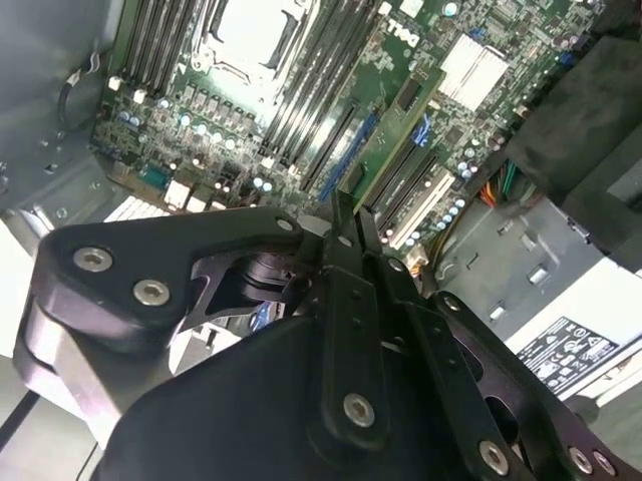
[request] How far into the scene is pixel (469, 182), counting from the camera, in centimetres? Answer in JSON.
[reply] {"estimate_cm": 34.8}
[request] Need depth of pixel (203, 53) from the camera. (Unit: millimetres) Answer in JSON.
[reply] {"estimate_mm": 306}
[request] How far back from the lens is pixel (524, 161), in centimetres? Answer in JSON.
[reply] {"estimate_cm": 28.3}
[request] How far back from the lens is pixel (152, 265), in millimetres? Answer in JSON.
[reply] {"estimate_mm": 77}
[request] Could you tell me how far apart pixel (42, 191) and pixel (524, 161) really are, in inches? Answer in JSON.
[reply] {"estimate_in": 13.0}
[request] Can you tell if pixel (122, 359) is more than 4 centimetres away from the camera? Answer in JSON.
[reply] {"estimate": true}
